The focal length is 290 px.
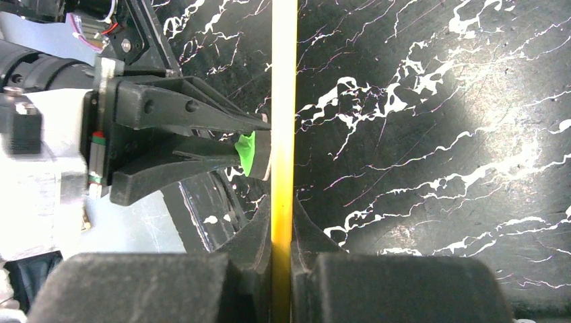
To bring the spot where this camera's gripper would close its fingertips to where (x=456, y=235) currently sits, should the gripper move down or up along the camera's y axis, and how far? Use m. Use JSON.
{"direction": "down", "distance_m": 0.053}

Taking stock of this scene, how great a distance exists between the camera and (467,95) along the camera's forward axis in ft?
0.849

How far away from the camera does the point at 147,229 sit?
53.0 centimetres

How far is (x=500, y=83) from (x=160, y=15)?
42.5 centimetres

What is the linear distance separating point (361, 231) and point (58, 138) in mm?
293

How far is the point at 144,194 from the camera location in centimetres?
18.1

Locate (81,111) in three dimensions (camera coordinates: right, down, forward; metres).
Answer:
(-0.105, -0.027, 0.148)

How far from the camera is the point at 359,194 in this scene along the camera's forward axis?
326 mm

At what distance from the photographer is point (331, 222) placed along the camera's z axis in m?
0.349

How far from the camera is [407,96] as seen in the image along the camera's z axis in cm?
28.3

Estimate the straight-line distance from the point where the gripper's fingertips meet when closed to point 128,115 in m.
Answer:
0.087

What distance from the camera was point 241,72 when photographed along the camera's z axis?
0.368 m

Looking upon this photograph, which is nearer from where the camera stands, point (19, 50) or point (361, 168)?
point (19, 50)

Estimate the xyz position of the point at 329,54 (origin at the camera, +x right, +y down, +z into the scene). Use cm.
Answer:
(4.6, -11.7, 31.0)

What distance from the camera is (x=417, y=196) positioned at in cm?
29.6

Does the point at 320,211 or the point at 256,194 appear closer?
the point at 320,211

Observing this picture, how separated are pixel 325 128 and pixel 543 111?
191 mm

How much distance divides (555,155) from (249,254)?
28.4cm

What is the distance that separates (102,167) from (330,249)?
14.1 centimetres

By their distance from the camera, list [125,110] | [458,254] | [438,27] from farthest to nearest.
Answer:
[458,254] → [438,27] → [125,110]

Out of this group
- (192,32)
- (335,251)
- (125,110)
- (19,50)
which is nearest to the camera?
(335,251)

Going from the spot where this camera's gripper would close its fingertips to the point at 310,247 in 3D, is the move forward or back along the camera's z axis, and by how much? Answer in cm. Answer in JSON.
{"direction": "back", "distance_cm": 6.7}

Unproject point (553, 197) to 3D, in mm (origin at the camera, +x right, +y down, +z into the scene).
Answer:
(226, 28, 244)

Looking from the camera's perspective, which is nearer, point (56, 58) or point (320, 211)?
point (56, 58)

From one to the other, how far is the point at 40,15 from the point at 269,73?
298 mm

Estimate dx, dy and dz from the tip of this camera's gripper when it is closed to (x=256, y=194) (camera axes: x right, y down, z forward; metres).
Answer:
(-0.032, 0.023, 0.246)

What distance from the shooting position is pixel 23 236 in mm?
108
